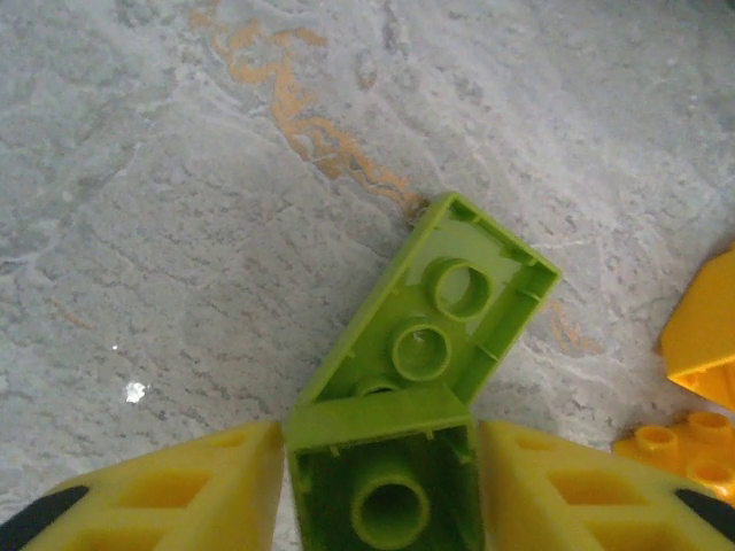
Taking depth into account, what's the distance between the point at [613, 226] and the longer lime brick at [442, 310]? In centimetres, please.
The Euclidean distance from the point at [613, 226] to the longer lime brick at [442, 310] measures 5.1 centimeters.
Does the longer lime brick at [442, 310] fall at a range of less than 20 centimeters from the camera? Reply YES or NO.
YES
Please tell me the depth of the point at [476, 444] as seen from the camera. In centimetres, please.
In camera coordinates, the point at [476, 444] has a depth of 8.1 centimeters.
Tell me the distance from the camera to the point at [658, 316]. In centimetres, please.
The camera's distance to the point at [658, 316] comes out to 12.0 centimeters.
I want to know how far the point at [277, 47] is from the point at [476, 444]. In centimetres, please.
distance from the point at [277, 47] to the point at [476, 444] is roughly 8.9 centimeters
